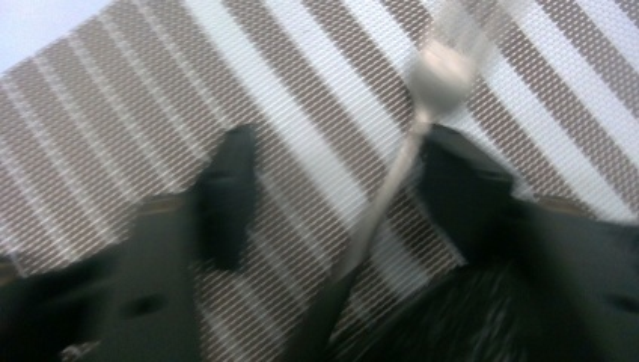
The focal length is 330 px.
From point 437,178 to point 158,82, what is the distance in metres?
0.091

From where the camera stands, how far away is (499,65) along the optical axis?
11.0 cm

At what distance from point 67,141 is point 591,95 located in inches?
6.77

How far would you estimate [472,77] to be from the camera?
10.8cm

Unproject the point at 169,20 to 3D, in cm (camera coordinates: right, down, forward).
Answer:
(-5.0, -5.3, 10.7)

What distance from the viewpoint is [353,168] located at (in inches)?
4.09

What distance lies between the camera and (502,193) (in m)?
0.072

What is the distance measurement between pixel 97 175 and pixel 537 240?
0.388ft

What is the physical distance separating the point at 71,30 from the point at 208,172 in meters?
0.077

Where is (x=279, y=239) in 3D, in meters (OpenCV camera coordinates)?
(-0.012, 0.018, 0.101)

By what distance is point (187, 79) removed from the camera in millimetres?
105

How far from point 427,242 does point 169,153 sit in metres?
0.085

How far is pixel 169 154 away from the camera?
0.102m

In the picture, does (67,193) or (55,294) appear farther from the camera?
(67,193)

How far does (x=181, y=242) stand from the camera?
0.064 m

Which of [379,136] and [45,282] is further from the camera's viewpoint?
[379,136]

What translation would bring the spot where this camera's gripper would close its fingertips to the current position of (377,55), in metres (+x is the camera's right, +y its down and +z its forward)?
(0.015, -0.037, 0.001)

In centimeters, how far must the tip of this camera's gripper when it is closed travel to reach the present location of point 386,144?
1.8

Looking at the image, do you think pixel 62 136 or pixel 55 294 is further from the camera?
pixel 62 136

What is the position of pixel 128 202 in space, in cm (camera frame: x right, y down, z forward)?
(-5.9, 0.7, 10.0)

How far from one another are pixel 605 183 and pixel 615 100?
2.9cm

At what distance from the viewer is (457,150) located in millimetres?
82

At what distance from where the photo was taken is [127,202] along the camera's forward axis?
100 mm

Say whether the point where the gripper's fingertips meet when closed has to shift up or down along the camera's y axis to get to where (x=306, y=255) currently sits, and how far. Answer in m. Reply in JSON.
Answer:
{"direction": "down", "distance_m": 0.027}

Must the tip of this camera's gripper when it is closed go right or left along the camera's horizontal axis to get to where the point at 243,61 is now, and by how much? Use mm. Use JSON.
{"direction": "left", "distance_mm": 30}
